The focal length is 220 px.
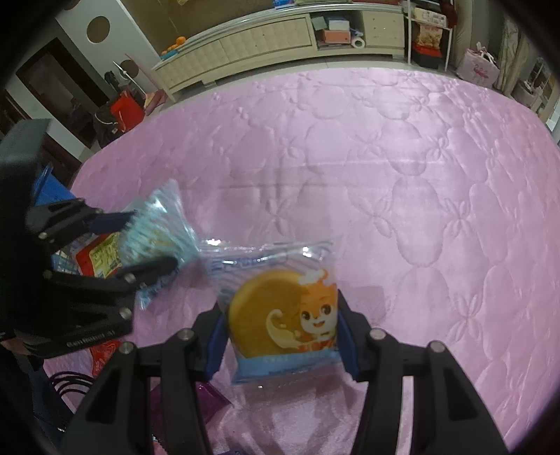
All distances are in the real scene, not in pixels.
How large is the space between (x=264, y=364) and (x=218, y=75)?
1477mm

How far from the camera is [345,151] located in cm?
15.5

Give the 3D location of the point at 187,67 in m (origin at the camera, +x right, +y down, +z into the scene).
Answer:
(-0.596, -1.058, 0.926)

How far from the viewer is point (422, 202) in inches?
4.91

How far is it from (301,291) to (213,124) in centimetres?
21.9

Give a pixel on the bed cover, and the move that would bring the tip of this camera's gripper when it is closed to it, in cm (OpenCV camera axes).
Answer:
(402, 147), offset (9.6, -10.9, 1.5)

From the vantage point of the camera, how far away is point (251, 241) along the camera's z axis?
0.482 feet

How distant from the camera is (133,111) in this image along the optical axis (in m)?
1.158

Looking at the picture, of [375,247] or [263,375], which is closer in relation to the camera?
[263,375]

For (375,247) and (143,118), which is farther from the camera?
(143,118)

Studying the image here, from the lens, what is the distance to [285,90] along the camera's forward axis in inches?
8.20

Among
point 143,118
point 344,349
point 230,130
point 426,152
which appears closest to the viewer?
point 344,349

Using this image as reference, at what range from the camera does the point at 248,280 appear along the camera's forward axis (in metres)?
0.094

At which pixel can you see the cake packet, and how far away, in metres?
(282, 312), 0.092 metres

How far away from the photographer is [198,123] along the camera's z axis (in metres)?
0.228

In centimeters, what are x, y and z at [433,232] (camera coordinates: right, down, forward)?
(9.9, -0.3, 11.6)

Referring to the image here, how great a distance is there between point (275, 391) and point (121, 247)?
153 mm

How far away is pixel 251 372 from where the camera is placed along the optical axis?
3.60 inches

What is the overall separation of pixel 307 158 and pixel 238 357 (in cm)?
14.6
